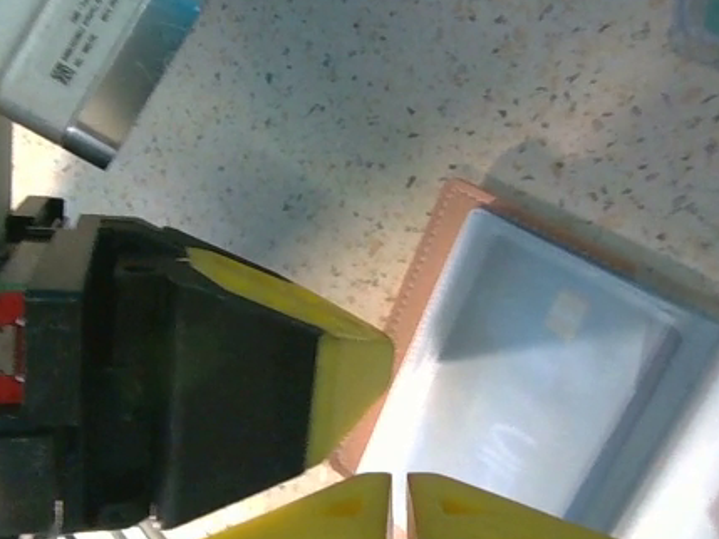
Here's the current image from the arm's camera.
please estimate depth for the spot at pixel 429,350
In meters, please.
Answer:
0.190 meters.
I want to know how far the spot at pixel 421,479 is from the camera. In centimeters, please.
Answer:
8.7 centimeters.
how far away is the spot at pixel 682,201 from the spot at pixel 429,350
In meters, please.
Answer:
0.079 meters.
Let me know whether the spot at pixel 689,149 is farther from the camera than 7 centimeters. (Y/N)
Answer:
Y.
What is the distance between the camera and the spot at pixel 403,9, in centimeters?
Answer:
20.4 centimeters.
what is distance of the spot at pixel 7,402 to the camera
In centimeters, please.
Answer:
11.7 centimeters.
